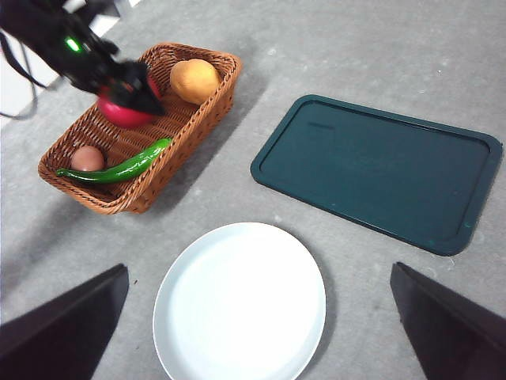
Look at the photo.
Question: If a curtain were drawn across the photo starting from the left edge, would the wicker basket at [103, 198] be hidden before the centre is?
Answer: yes

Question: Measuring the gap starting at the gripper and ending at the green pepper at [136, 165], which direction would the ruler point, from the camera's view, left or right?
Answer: left

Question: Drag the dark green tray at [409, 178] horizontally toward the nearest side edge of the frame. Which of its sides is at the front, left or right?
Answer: right

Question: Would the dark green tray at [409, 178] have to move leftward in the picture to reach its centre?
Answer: yes

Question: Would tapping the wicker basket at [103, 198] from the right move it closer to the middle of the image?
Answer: no

